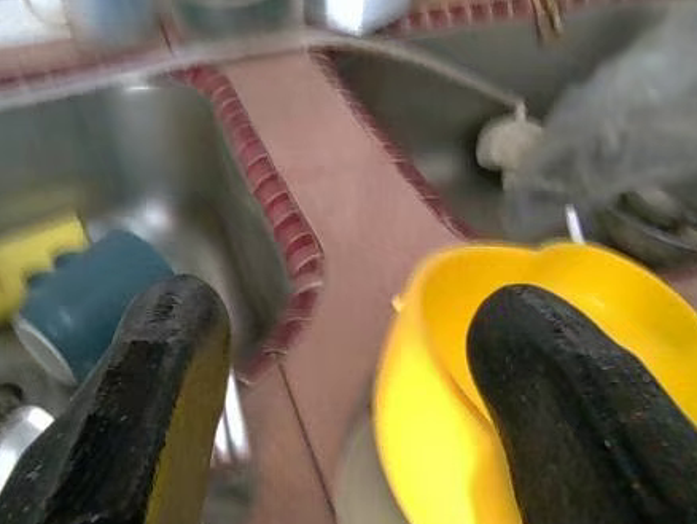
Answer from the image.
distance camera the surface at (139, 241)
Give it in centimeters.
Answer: Roughly 44.0cm.
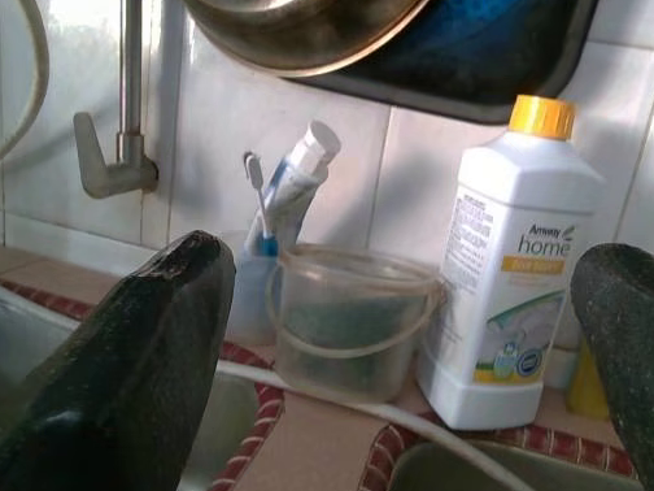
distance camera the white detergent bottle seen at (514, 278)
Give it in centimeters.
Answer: Roughly 32.8cm.
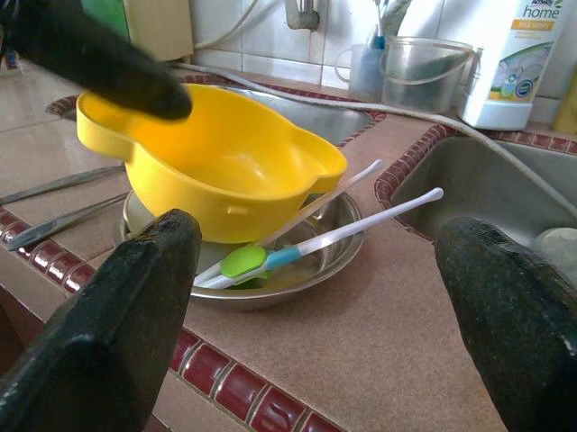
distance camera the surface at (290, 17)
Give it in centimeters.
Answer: Roughly 59.8cm.
